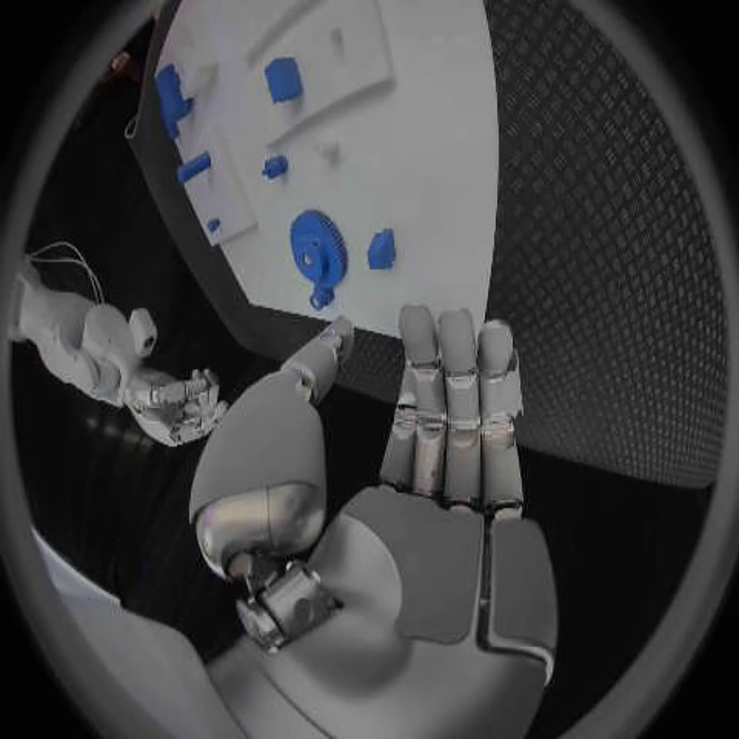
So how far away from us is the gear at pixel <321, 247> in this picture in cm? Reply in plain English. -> About 15.8 cm.
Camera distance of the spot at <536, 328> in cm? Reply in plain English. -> About 12.6 cm.
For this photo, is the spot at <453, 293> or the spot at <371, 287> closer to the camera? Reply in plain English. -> Going with the spot at <453, 293>.
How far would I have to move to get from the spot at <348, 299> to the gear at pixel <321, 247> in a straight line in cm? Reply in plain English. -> Roughly 5.7 cm.
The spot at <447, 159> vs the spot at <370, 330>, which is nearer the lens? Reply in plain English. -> The spot at <447, 159>.
